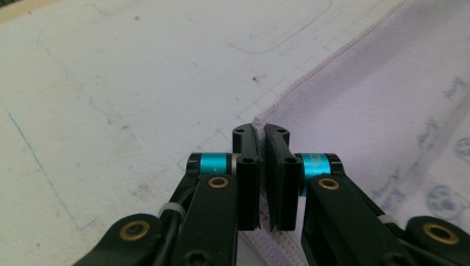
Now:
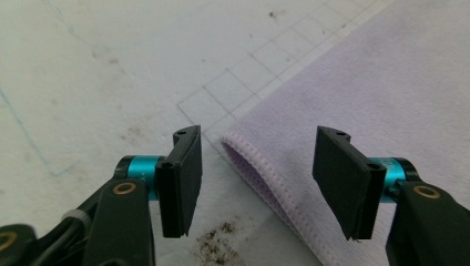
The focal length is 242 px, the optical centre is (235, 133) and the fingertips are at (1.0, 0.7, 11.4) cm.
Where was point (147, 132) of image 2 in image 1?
[154, 188]
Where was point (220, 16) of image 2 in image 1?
[211, 82]
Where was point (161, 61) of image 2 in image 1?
[164, 125]
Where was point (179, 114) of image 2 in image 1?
[179, 172]
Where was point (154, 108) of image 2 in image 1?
[159, 167]
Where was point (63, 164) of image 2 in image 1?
[86, 219]
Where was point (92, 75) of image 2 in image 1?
[108, 140]
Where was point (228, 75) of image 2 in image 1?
[219, 135]
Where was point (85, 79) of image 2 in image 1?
[103, 144]
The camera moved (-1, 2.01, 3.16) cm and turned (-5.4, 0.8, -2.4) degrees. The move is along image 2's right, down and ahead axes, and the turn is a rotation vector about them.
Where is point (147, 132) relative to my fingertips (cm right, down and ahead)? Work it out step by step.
In image 1: (154, 188)
Lens distortion: small
Without the rotation = (154, 188) rotated by (5.4, -0.8, 2.4) degrees = (150, 161)
Parallax in y = 161 - 132 = 29 px
Pixels from centre = 161 - 133 = 28 px
Depth = (focal length * move down - pixels from centre * move ahead) / parallax = (242 * 2.01 - 28 * 3.16) / 29 = (486.42 - 88.48) / 29 = 397.94 / 29 = 13.7 cm
Right of the camera = (x - centre x) * depth / focal length = (147 - 235) * 13.7 / 242 = -5.0 cm
Down from the camera = (y - centre y) * depth / focal length = (132 - 133) * 13.7 / 242 = -0.1 cm
From the fingertips = (right, down, depth) - fingertips = (-5.0, -0.1, 13.7) - (1.0, 0.7, 11.4) = (-6.0, -0.8, 2.3) cm
Would closing now pinch that exact spot? no
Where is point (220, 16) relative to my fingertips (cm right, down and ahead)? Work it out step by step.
In image 1: (211, 82)
Lens distortion: small
Without the rotation = (211, 82) rotated by (5.4, -0.8, 2.4) degrees = (210, 56)
Parallax in y = 56 - 16 = 40 px
Pixels from centre = 56 - 133 = -77 px
Depth = (focal length * move down - pixels from centre * move ahead) / parallax = (242 * 2.01 - (-77) * 3.16) / 40 = (486.42 - (-243.32)) / 40 = 729.74 / 40 = 18.2 cm
Right of the camera = (x - centre x) * depth / focal length = (220 - 235) * 18.2 / 242 = -1.1 cm
Down from the camera = (y - centre y) * depth / focal length = (16 - 133) * 18.2 / 242 = -8.8 cm
From the fingertips = (right, down, depth) - fingertips = (-1.1, -8.8, 18.2) - (1.0, 0.7, 11.4) = (-2.1, -9.5, 6.8) cm
Would closing now pinch that exact spot? no
